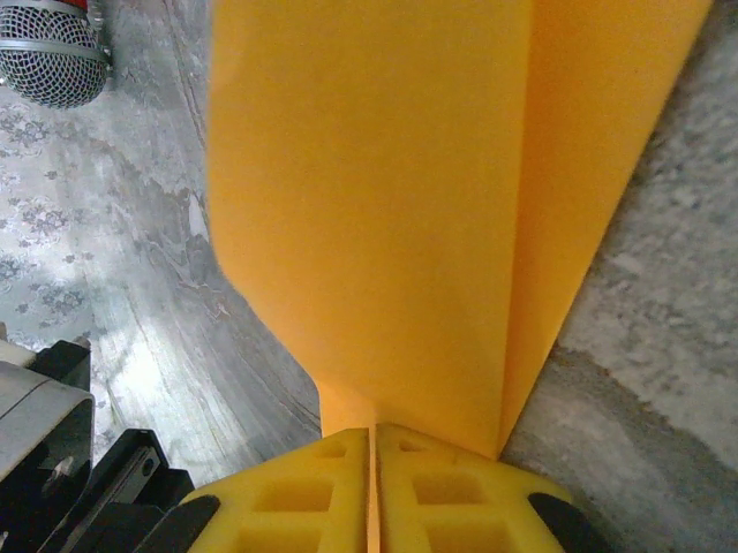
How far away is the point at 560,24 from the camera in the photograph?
0.05 metres

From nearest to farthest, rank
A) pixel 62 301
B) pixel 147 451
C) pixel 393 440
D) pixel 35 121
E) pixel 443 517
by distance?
pixel 443 517 < pixel 393 440 < pixel 147 451 < pixel 35 121 < pixel 62 301

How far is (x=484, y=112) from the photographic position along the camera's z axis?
62 millimetres

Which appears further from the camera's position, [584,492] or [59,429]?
[59,429]

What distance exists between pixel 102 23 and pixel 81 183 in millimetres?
263

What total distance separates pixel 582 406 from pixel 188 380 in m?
0.23

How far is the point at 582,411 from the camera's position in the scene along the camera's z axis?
61 mm

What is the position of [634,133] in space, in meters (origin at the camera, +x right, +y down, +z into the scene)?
(0.029, -0.016, 0.049)

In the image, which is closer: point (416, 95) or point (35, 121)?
point (416, 95)

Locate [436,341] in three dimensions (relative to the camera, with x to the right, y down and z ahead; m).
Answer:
(0.012, 0.011, 0.079)

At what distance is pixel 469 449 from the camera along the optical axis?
0.253 ft

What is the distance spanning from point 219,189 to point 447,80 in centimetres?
10.1

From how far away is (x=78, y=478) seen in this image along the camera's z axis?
118 mm

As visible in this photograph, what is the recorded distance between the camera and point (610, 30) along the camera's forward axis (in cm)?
4.9

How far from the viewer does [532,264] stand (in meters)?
0.06

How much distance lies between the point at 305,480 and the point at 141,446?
127mm

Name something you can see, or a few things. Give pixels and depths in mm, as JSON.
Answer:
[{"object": "paper", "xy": [381, 196], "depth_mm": 82}]

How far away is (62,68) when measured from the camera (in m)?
0.22
